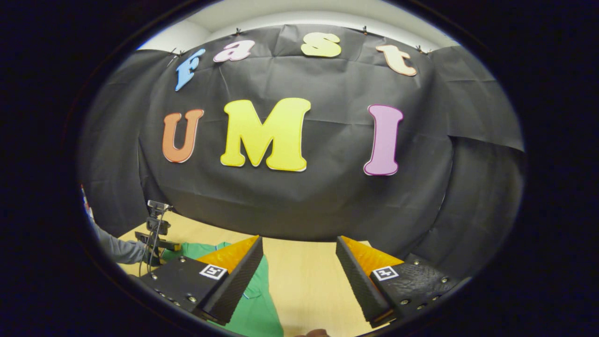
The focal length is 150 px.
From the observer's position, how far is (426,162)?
51.4 centimetres

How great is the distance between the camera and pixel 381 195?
0.56m

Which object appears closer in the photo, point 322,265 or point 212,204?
point 322,265

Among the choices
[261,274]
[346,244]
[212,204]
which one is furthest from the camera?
[212,204]

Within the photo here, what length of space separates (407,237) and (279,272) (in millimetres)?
663

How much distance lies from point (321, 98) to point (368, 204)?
0.52 meters

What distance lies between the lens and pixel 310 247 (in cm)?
56.7

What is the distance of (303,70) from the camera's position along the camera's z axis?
517 millimetres

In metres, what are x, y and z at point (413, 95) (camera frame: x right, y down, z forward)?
(0.535, -0.414, 0.468)

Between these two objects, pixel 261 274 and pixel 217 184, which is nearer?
pixel 261 274

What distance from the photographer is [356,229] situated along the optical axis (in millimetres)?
600

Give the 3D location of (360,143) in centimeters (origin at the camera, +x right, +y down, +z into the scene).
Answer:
(22.4, -12.4, 52.8)

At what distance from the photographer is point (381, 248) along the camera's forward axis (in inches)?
23.89

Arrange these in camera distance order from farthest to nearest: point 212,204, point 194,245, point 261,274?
point 212,204, point 194,245, point 261,274

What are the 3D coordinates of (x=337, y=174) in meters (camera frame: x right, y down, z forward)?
(0.136, 0.010, 0.548)

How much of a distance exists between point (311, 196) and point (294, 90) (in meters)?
0.49

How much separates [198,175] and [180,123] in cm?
35.4

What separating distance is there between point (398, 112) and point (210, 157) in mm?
846

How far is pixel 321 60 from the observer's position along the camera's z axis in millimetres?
504

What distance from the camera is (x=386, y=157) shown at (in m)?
0.53

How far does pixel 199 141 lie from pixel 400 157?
35.16 inches

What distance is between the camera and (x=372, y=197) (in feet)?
1.85

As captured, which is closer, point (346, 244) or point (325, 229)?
point (346, 244)
